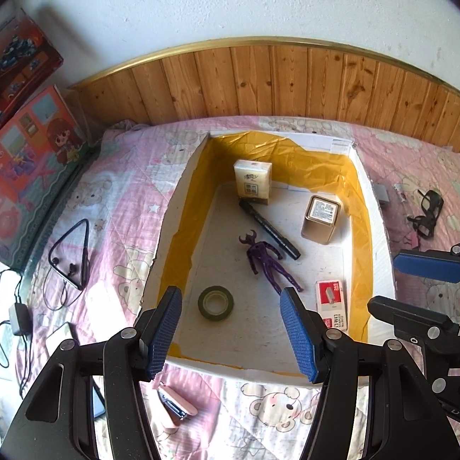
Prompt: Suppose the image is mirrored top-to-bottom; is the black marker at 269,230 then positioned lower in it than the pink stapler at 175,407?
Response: yes

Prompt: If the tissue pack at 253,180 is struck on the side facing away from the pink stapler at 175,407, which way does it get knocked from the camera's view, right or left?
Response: left

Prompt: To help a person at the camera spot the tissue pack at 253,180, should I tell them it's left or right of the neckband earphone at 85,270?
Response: right

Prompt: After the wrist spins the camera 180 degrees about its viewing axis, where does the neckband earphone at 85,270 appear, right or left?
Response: right

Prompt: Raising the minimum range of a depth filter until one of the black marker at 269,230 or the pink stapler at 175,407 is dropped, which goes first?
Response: the pink stapler

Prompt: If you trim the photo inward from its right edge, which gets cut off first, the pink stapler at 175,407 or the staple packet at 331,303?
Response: the staple packet

